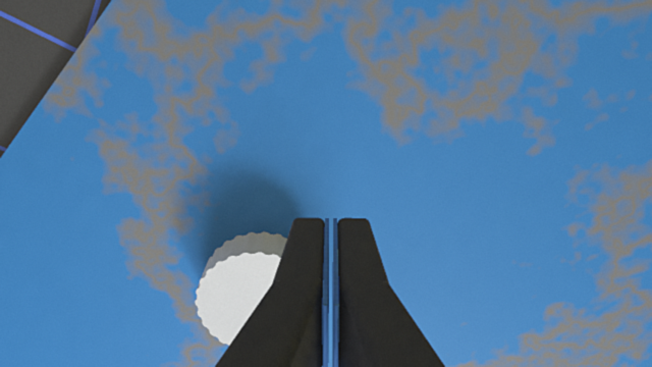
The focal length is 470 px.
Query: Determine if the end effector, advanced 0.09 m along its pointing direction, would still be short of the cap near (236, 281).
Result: no
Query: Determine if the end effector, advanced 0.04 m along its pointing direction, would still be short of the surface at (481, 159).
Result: yes
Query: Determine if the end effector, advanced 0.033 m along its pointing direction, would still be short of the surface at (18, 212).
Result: yes
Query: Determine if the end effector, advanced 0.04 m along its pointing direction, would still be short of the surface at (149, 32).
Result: yes
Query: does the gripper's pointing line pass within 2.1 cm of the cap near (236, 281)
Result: no
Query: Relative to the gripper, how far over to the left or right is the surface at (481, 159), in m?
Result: 0.047 m to the right
